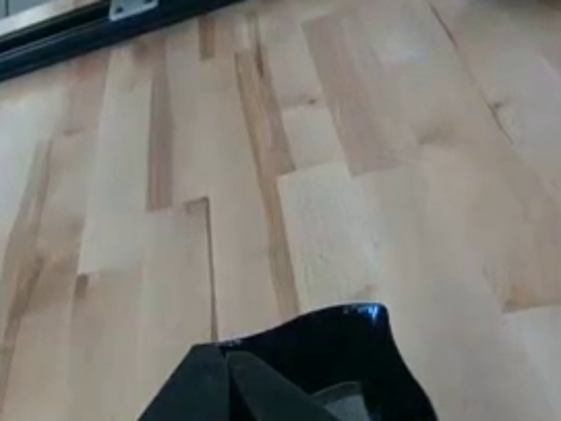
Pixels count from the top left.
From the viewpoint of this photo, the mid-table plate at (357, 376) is 29.5 centimeters away.
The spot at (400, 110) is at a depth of 45.4 centimeters.
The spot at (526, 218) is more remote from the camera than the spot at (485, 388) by 6.8 centimeters.
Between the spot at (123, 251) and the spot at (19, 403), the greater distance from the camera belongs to the spot at (123, 251).
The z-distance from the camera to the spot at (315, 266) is 36.4 centimeters.
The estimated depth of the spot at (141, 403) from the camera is 31.9 centimeters.
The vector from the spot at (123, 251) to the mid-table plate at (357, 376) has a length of 18.2 centimeters.
